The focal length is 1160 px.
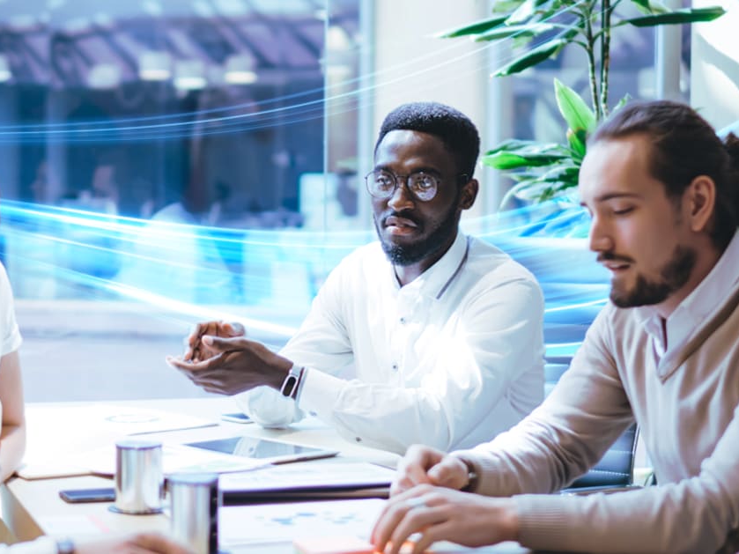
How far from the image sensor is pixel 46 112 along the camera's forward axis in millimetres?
4947

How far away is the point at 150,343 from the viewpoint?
16.8 feet

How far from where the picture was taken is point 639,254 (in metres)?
1.92

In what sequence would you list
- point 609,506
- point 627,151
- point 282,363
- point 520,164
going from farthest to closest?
1. point 520,164
2. point 282,363
3. point 627,151
4. point 609,506

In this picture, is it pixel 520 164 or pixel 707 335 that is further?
pixel 520 164

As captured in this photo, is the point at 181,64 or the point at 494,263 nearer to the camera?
the point at 494,263

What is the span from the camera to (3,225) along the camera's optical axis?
15.8 feet

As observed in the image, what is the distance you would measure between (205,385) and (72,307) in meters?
2.70

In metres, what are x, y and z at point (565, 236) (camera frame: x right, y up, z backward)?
(0.78, 0.16, -4.71)

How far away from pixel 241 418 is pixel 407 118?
88cm

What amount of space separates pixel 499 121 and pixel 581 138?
3.89 feet

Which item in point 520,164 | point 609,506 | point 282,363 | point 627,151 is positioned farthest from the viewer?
point 520,164

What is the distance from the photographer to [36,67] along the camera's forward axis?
500cm

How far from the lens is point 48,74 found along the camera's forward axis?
5029 millimetres

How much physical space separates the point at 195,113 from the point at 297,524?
12.2 ft

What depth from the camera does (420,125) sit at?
2.96 m

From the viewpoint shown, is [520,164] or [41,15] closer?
[520,164]

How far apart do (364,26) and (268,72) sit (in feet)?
1.68

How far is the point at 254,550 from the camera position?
1.55 meters

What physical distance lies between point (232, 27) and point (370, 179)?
7.97 ft

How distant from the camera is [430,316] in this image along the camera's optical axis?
289 cm

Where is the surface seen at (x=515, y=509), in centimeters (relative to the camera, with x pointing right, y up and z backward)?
(20, -32, -160)

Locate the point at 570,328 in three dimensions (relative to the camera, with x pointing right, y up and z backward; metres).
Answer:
(0.80, -0.21, -4.69)
